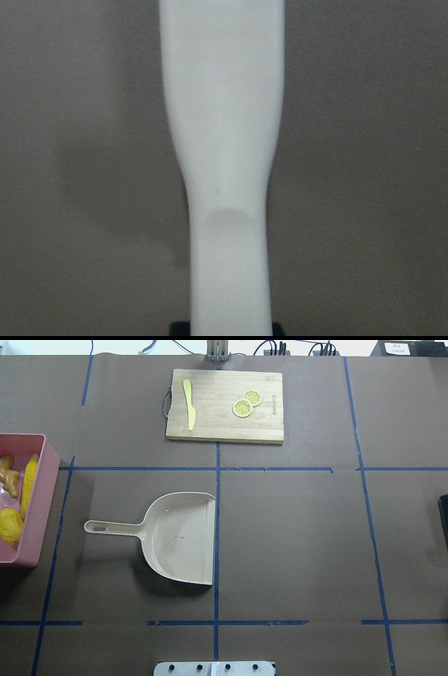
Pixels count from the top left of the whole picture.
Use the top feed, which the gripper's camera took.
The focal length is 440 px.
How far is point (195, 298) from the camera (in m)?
0.14
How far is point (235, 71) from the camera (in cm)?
14.0
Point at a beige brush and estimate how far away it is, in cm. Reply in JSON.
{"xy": [218, 76], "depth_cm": 13.9}
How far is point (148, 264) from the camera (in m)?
0.21
